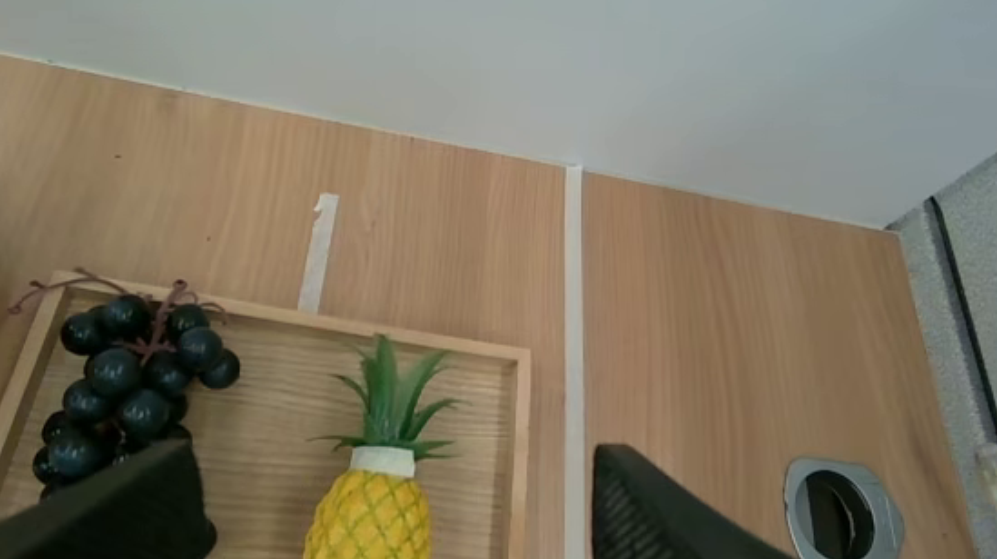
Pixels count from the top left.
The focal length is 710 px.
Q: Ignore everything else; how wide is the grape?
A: I'd say 2.2 cm.
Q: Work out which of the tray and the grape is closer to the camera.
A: The grape, I think.
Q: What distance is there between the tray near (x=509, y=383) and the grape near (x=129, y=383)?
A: approx 20.0 cm
